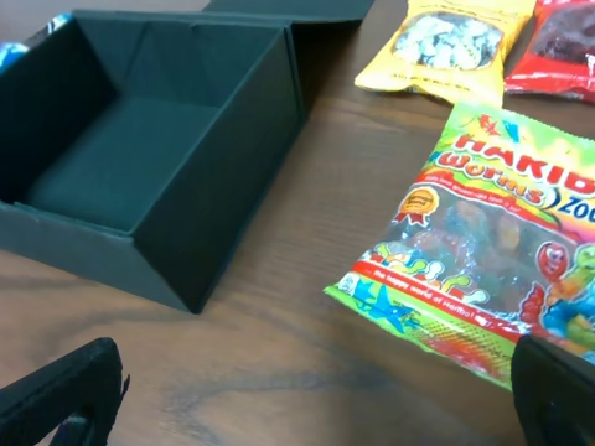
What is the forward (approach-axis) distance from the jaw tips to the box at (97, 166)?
Around 24.6 cm

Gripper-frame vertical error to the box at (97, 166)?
Down by 2.5 cm

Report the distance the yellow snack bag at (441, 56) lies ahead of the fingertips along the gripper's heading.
Around 26.5 cm

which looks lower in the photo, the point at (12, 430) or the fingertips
The point at (12, 430)

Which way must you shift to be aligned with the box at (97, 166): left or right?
Left

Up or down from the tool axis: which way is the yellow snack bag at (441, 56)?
Up

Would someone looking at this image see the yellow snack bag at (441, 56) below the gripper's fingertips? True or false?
False

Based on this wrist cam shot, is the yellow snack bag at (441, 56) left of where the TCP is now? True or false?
False

